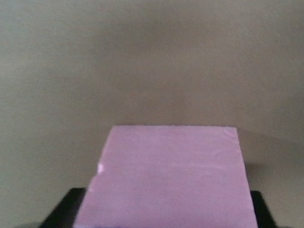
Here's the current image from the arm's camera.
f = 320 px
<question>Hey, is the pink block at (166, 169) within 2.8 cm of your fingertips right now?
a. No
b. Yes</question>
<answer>a</answer>
